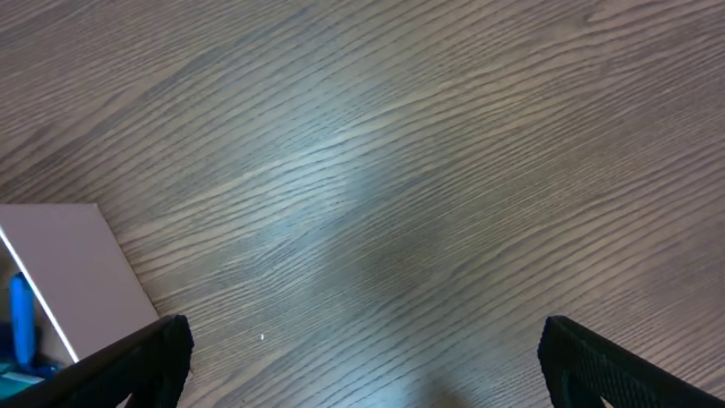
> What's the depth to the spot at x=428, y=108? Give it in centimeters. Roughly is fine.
35
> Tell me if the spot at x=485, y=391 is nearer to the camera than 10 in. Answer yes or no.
no
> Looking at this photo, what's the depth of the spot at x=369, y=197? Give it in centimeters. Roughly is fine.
35
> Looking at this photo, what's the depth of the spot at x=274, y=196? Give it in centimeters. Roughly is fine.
35
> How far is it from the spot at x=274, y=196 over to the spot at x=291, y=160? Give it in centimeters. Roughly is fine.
4
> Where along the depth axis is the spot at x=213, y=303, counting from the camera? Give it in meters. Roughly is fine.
0.34
